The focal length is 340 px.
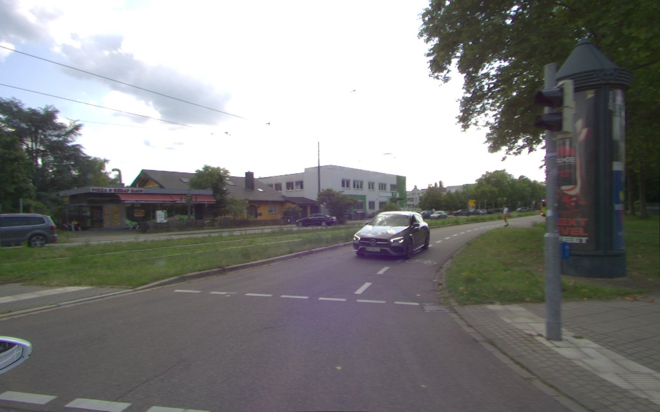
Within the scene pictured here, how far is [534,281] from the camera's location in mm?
6762

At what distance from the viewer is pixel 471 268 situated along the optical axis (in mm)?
7853

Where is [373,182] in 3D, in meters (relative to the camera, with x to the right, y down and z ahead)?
(8.74, -5.94, 69.14)

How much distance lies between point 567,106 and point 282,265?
289 inches

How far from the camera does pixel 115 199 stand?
32.9 m

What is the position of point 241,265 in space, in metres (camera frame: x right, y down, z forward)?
(-2.30, 1.32, 8.76)

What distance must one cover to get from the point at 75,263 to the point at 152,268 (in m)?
3.51

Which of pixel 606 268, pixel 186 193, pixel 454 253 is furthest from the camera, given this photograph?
pixel 186 193

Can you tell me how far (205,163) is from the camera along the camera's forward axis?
40.0 meters

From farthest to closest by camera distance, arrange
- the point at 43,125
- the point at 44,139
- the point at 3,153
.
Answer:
the point at 44,139 → the point at 43,125 → the point at 3,153

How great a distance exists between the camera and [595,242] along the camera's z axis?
7.36 m

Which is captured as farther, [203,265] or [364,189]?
[364,189]

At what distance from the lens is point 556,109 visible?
3.98 m

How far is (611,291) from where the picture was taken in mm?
6336

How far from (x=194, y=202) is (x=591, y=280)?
116ft

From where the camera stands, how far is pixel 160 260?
10.7 m

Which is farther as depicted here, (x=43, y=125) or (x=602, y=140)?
(x=43, y=125)

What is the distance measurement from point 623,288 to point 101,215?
40.0m

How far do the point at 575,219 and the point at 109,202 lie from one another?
1470 inches

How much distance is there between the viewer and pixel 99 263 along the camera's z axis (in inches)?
384

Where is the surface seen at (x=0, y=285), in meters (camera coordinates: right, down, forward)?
(-7.18, 1.52, 7.35)

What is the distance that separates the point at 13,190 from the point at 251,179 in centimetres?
3016

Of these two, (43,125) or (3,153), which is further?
(43,125)
